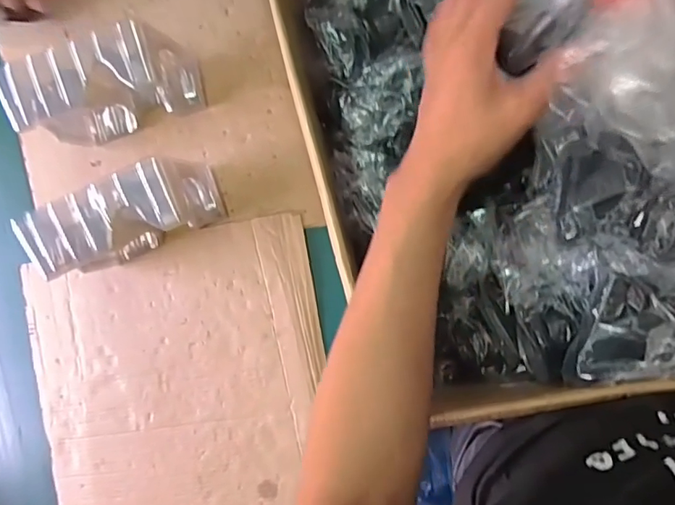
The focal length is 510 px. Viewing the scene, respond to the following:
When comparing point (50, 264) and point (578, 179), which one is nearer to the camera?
point (578, 179)

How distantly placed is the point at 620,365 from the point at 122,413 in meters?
0.560

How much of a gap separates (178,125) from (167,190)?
16.1cm

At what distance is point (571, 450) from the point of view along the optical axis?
0.386 meters

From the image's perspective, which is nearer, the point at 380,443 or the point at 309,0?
the point at 380,443

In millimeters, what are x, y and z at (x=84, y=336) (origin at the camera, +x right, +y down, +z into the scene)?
(-317, 105, 641)

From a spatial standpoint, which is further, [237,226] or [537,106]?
[237,226]

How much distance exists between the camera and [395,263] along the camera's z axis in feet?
1.038

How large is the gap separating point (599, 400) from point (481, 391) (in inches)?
5.75

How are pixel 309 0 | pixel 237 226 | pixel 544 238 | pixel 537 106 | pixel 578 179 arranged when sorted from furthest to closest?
pixel 237 226, pixel 309 0, pixel 544 238, pixel 578 179, pixel 537 106

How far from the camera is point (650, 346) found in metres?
0.397

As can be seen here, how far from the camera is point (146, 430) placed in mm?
632

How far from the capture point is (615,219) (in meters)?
0.422

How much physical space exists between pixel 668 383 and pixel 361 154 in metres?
0.351

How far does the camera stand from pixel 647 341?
398mm

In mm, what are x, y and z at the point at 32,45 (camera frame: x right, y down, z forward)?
(-379, -258, 642)

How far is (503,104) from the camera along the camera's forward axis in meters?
0.299

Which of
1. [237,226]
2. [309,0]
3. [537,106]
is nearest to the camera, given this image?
[537,106]

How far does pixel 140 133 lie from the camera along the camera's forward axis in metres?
0.629

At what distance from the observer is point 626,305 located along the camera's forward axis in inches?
16.23

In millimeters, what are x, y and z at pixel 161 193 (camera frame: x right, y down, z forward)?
(-169, -57, 491)

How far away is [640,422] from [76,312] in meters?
0.618

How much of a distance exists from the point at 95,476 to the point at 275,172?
17.36 inches
